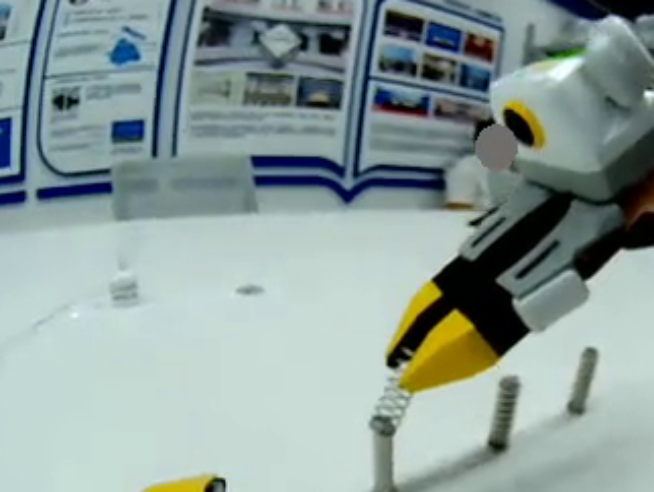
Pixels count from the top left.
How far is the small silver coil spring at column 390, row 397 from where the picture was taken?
It's about 0.209 metres away.
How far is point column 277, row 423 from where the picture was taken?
It's about 0.300 metres away.
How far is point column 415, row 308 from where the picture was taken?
It's about 0.220 metres away.
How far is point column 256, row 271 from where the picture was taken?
It's about 0.659 metres away.
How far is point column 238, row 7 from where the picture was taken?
It's about 1.987 metres away.
